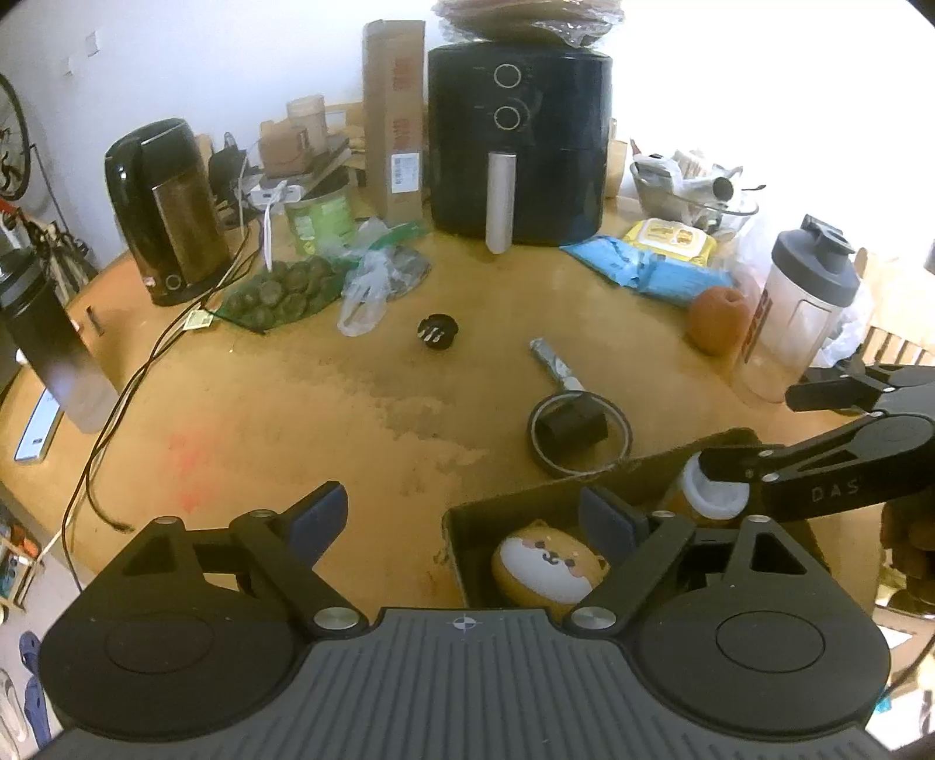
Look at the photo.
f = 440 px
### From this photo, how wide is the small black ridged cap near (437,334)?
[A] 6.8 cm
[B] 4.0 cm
[B]

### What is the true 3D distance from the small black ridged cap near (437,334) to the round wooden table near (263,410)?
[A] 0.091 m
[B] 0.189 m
[B]

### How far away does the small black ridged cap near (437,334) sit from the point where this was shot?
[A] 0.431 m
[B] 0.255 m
[A]

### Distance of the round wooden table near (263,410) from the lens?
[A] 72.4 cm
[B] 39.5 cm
[B]

